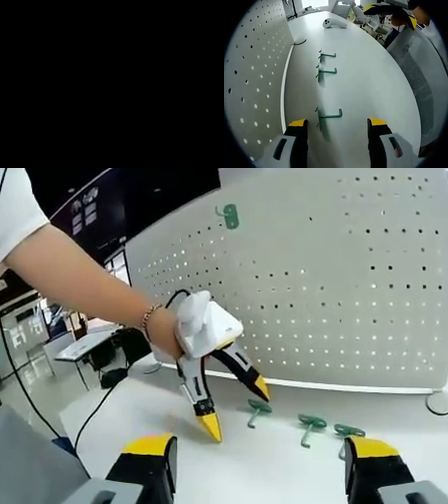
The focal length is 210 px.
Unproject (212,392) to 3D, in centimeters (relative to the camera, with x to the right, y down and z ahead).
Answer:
(-2.4, 11.5, 42.3)

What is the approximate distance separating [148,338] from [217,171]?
339.7 cm

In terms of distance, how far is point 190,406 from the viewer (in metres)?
0.398

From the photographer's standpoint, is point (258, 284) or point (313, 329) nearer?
point (313, 329)

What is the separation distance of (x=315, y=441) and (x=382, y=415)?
0.110 meters

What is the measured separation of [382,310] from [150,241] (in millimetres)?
494

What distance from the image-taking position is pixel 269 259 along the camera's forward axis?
310mm

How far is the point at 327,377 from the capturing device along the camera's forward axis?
0.329 m

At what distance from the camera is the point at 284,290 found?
316 mm

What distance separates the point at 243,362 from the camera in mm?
341

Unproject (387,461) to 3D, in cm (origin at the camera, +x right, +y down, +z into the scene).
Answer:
(7.0, 5.7, 6.1)

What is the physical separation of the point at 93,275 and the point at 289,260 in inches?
11.10

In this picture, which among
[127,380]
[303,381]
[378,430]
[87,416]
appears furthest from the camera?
[127,380]

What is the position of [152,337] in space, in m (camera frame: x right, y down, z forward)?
(-0.109, 0.002, 0.312)

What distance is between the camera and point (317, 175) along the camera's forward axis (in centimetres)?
21.3

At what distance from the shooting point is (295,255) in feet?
0.931

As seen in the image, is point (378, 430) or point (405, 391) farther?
point (405, 391)

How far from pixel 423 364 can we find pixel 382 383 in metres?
0.078

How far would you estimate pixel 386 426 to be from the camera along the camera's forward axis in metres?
0.210

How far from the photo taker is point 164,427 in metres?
0.346

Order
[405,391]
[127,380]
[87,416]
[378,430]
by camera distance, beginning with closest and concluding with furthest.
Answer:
[378,430]
[405,391]
[87,416]
[127,380]

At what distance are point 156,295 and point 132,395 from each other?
0.848 feet

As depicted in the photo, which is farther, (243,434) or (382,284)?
(243,434)
